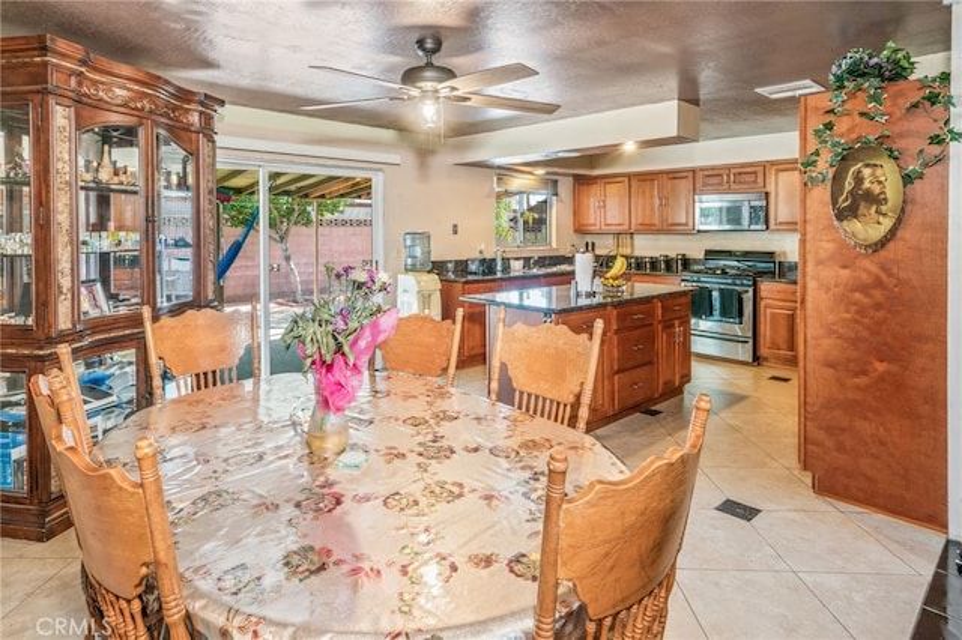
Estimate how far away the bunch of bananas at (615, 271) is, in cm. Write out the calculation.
Edge pixels: (617, 254), (617, 287)
Physical size ≈ 24.9 cm
Size in the image = 287 − 254 = 33 px
Focal length ≈ 600 px
Distance from the camera = focal length × physical size / size in the image = 600 × 24.9 / 33 = 452.7 cm
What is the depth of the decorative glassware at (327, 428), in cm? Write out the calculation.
Edge pixels: (317, 403), (317, 457)
Physical size ≈ 14.2 cm
Size in the image = 457 − 403 = 54 px
Distance from the camera = focal length × physical size / size in the image = 600 × 14.2 / 54 = 157.8 cm
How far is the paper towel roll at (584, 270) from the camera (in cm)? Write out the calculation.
Edge pixels: (584, 252), (584, 293)
Physical size ≈ 30.9 cm
Size in the image = 293 − 252 = 41 px
Distance from the camera = focal length × physical size / size in the image = 600 × 30.9 / 41 = 452.2 cm
